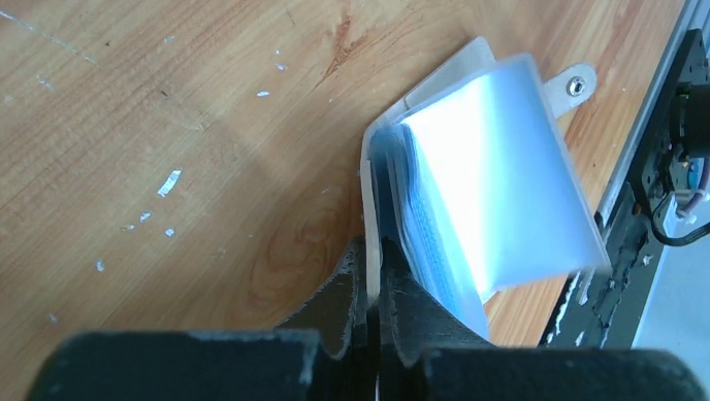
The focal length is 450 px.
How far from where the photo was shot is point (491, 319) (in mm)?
222

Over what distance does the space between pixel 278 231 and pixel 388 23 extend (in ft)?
0.290

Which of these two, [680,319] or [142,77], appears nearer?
[142,77]

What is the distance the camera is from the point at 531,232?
0.566 feet

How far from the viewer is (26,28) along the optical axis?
0.101 meters

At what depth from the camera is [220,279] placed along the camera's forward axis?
0.133 meters

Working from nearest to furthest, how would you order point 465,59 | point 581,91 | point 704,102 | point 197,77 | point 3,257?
point 3,257
point 197,77
point 465,59
point 581,91
point 704,102

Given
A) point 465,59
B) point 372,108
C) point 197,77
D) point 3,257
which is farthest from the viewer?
point 465,59

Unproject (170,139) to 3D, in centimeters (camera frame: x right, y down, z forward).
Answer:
(-4.9, -1.6, 12.2)

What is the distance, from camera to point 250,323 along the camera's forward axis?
140mm

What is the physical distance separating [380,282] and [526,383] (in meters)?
0.072

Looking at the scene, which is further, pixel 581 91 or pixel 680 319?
pixel 680 319

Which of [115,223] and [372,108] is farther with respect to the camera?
[372,108]

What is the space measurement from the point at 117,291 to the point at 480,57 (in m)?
0.168

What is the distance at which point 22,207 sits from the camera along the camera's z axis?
0.337ft

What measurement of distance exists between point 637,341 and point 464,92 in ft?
1.017

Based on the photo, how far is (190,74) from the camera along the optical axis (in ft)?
0.405

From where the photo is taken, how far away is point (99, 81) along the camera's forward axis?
11.0cm

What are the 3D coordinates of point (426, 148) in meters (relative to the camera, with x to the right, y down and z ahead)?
(0.026, -0.019, 0.159)

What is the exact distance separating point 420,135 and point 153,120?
0.284ft

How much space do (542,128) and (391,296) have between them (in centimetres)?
10.0

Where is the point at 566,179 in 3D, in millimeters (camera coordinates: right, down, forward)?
(80, -8, 164)

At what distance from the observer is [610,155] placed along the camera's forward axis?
301mm
